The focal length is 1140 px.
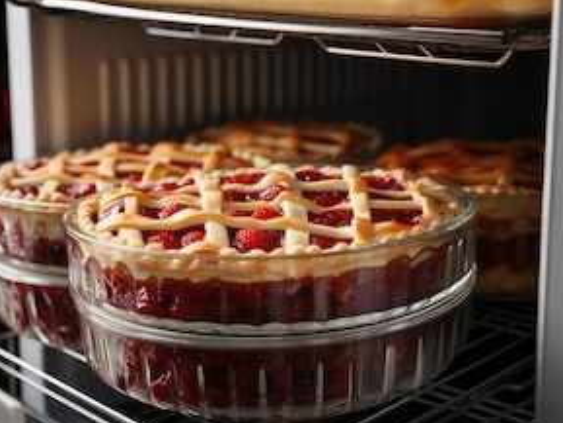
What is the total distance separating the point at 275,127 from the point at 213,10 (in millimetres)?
336

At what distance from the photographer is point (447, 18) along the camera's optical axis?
70 centimetres

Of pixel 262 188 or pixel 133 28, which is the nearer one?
pixel 262 188

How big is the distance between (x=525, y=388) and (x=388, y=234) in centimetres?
24

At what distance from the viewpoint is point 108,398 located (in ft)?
2.97

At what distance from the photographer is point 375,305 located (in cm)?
72

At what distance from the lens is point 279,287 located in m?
0.70

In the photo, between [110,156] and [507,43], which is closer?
[507,43]

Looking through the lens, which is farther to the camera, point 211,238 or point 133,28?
point 133,28

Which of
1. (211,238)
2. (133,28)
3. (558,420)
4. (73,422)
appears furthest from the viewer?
(133,28)

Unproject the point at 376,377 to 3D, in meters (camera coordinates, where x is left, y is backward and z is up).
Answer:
(-0.06, -0.73, -0.11)

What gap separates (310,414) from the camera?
0.72m

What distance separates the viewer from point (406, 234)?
2.37ft

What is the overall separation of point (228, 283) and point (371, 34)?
176mm

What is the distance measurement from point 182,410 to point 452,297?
0.19m

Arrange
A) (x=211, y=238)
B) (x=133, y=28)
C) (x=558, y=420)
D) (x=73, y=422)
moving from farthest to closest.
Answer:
(x=133, y=28), (x=73, y=422), (x=211, y=238), (x=558, y=420)

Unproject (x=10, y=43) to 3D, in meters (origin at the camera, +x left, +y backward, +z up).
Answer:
(0.24, -1.00, 0.15)

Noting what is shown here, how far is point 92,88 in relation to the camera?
1040 millimetres

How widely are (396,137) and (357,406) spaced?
24.1 inches

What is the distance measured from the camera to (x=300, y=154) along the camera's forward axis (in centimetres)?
109

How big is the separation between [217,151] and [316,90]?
0.26 m

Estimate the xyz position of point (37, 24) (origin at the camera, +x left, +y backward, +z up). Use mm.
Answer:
(210, -979, 161)

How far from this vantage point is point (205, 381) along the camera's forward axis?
2.36ft
